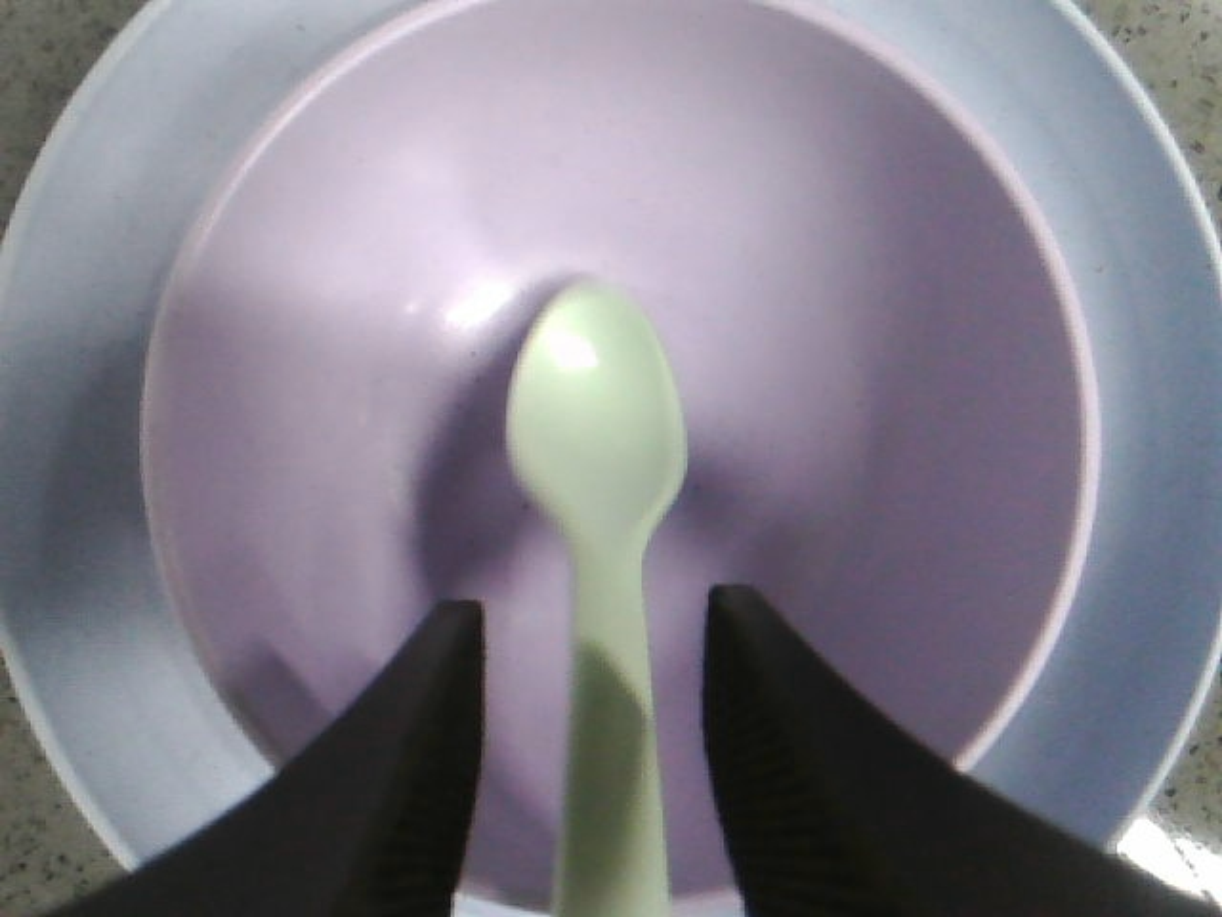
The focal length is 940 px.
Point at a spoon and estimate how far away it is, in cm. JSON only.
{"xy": [596, 434], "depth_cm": 16.1}
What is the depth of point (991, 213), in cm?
14.6
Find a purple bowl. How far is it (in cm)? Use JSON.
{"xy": [837, 258], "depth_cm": 17.0}
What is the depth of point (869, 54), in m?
0.145
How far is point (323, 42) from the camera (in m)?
0.177
